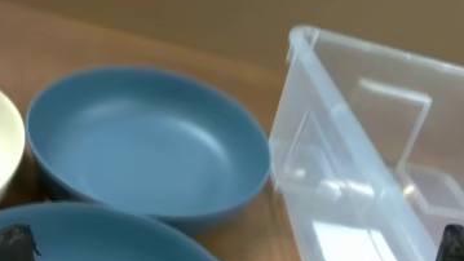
Along the approach direction, how far is the blue bowl located at 150,147 past the fingertips? approximately 10.1 inches
Give the horizontal offset in the image from the fingertips to the container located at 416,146. 7.7 inches right
Which side of the fingers is the blue bowl located at 150,147 on, and how far over? 3.3 inches left
What distance along the pointing axis separates the jaws from the container? approximately 12.7 inches
